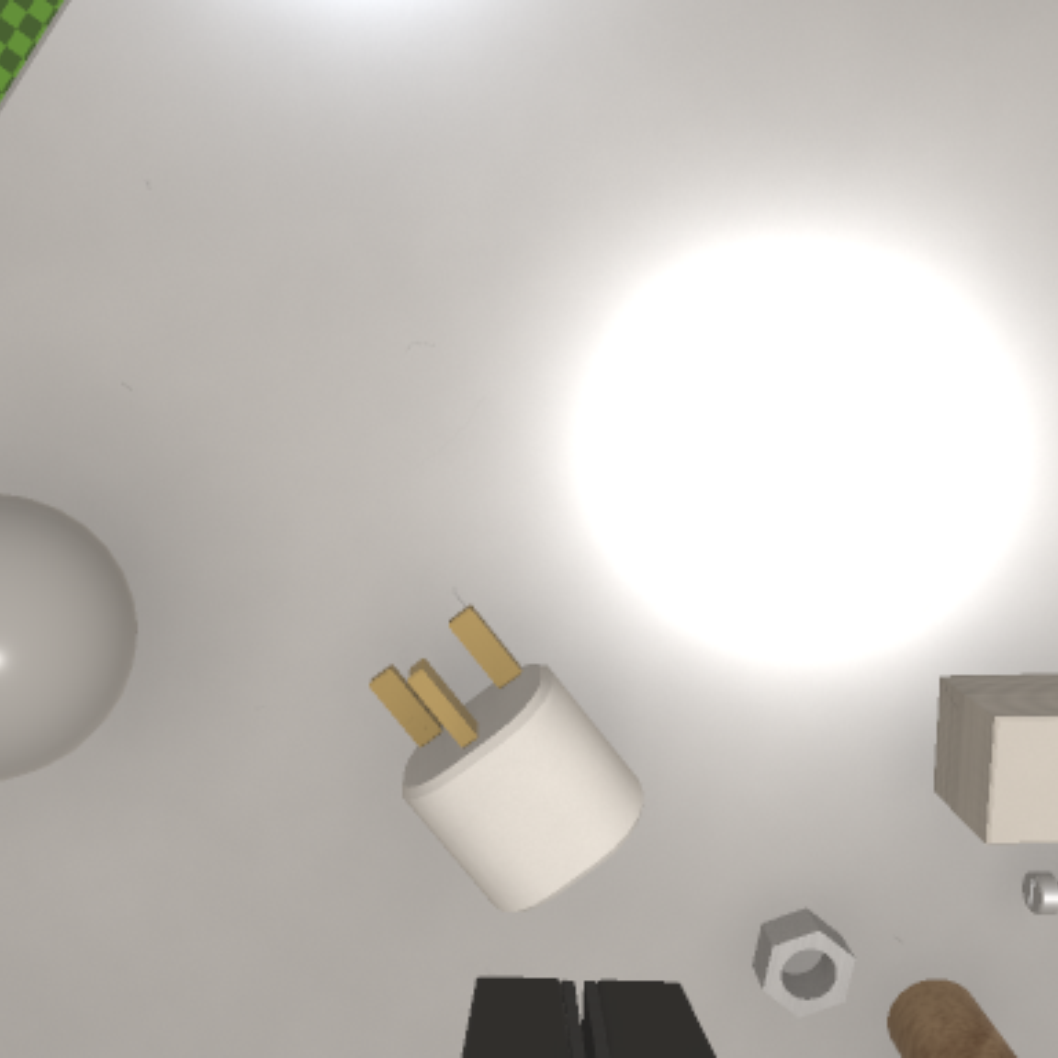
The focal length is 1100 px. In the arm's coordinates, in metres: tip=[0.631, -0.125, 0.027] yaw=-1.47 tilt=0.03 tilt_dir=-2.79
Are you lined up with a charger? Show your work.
Charger: at (511, 772)
Where the gripper would land: (534, 734)
Offset right in the picture: about -0.004 m
Offset up in the picture: about -0.008 m
Picture right, in the arm's axes = (cos(yaw), sin(yaw)) = (cos(-1.47), sin(-1.47)) = (0.101, -0.995)
Picture up, in the arm's axes = (-sin(yaw), cos(yaw)) = (0.995, 0.101)
Move = offset right * picture right + offset up * picture up = -0.004 * (0.101, -0.995) + (-0.008) * (0.995, 0.101) = (-0.008, 0.003) m
New position = tip + move = (0.631, -0.125) + (-0.008, 0.003) = (0.623, -0.122) m
Distance to move = sqrt((-0.008)^2 + 0.003^2) = 0.009 m
Lined up (within 0.02 m)? 0.009 < 0.02, so yes
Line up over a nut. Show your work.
Nut: at (803, 984)
Where the gripper would land: (534, 734)
Offset right in the picture: about 0.068 m
Offset up in the picture: about -0.071 m
Picture right, in the arm's axes = (cos(yaw), sin(yaw)) = (cos(-1.47), sin(-1.47)) = (0.101, -0.995)
Picture up, in the arm's axes = (-sin(yaw), cos(yaw)) = (0.995, 0.101)
Move = offset right * picture right + offset up * picture up = 0.068 * (0.101, -0.995) + (-0.071) * (0.995, 0.101) = (-0.064, -0.075) m
New position = tip + move = (0.631, -0.125) + (-0.064, -0.075) = (0.567, -0.200) m
Distance to move = sqrt((-0.064)^2 + (-0.075)^2) = 0.099 m
Already lined up (within 0.02 m)? 0.099 >= 0.02, so no
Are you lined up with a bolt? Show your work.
Bolt: at (1056, 894)
Where the gripper would land: (534, 734)
Offset right in the picture: about 0.122 m
Offset up in the picture: about -0.044 m
Picture right, in the arm's axes = (cos(yaw), sin(yaw)) = (cos(-1.47), sin(-1.47)) = (0.101, -0.995)
Picture up, in the arm's axes = (-sin(yaw), cos(yaw)) = (0.995, 0.101)
Move = offset right * picture right + offset up * picture up = 0.122 * (0.101, -0.995) + (-0.044) * (0.995, 0.101) = (-0.031, -0.126) m
New position = tip + move = (0.631, -0.125) + (-0.031, -0.126) = (0.600, -0.251) m
Distance to move = sqrt((-0.031)^2 + (-0.126)^2) = 0.130 m
Lined up (within 0.02 m)? 0.130 >= 0.02, so no
